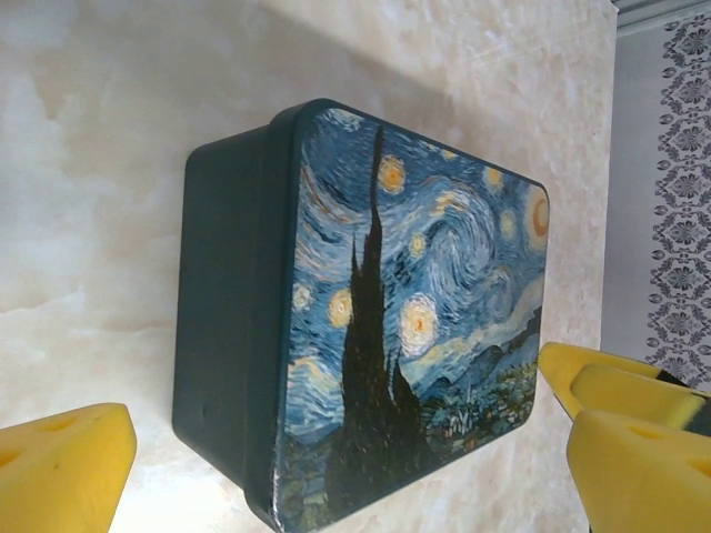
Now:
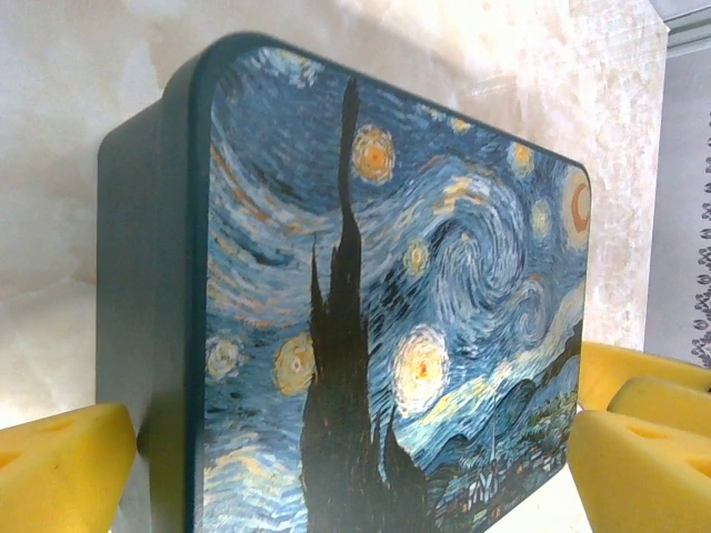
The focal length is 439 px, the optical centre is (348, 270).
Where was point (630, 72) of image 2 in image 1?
[576, 56]
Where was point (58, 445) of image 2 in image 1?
on the gripper
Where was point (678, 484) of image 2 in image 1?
on the gripper
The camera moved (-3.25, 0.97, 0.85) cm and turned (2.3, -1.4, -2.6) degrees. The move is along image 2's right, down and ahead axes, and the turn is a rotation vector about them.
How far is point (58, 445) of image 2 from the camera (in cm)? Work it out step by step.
Match in image 1: it moves with the camera, so can't triangulate
Estimated depth ≈ 7.2 cm
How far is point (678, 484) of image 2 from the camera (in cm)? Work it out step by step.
Match in image 1: it moves with the camera, so can't triangulate
Estimated depth ≈ 6.5 cm
